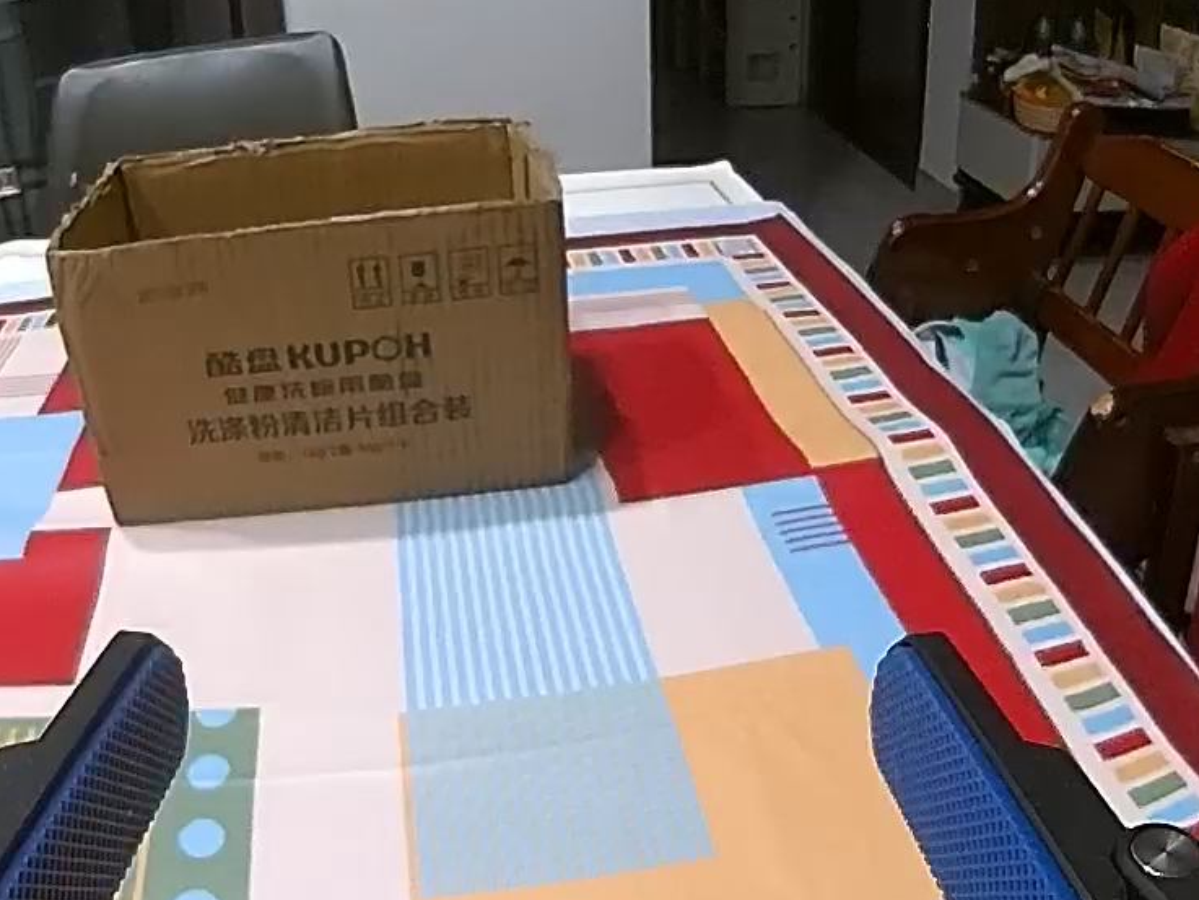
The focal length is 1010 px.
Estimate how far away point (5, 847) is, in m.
0.07
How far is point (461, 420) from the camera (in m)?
0.47
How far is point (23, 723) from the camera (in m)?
0.37
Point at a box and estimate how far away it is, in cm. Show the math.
Location: (329, 321)
Edges: (69, 349), (565, 293)
Size in pixels = √((565 - 69)² + (349 - 293)²) = 499 px
True size ≈ 22.9 cm
Depth = focal length × true size / size in pixels = 1010 × 22.9 / 499 = 46.4 cm
